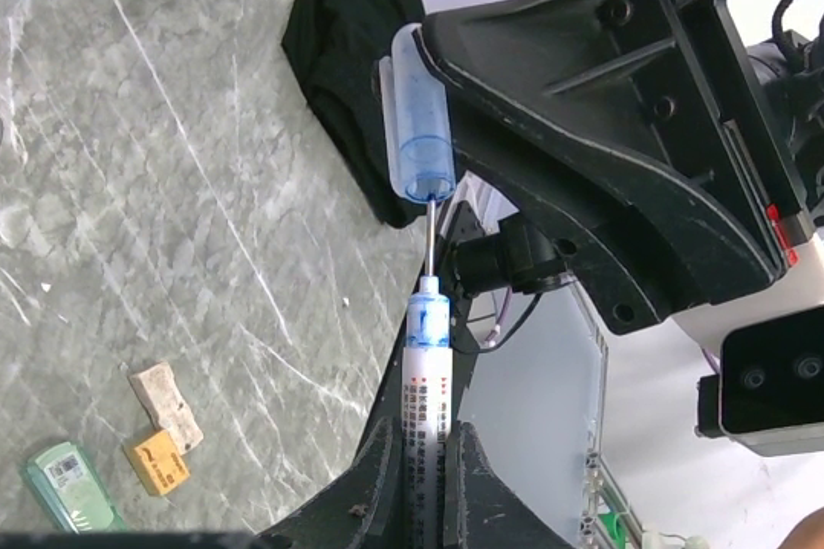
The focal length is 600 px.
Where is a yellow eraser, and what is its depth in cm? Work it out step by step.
Pixel: (156, 459)
Edges: (147, 441), (171, 490)
Size in pixels = √((171 − 147)² + (490 − 441)²) = 55 px
Real size ≈ 3.2 cm
Distance from the camera = focal length × real size / size in pixels = 600 × 3.2 / 55 = 34.9 cm
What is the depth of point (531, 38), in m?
0.152
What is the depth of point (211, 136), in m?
0.425
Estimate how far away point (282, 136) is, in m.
0.489
